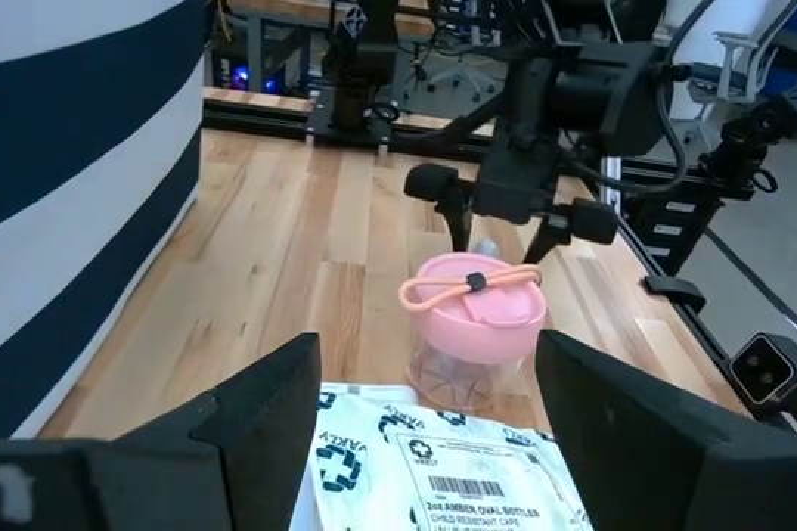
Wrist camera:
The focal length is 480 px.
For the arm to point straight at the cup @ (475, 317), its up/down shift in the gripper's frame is 0.077 m down.
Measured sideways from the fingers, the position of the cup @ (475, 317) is 0.044 m to the right.
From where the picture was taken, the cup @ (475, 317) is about 0.305 m away.
